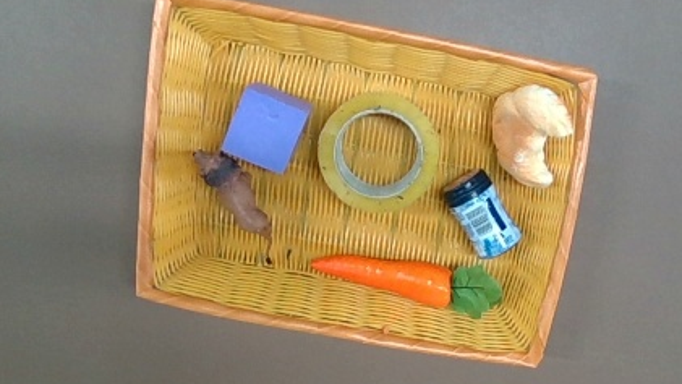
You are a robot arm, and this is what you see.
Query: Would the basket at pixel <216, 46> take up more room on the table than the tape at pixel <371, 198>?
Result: yes
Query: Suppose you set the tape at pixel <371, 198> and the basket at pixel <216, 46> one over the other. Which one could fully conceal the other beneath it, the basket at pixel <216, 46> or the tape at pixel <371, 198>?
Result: the basket
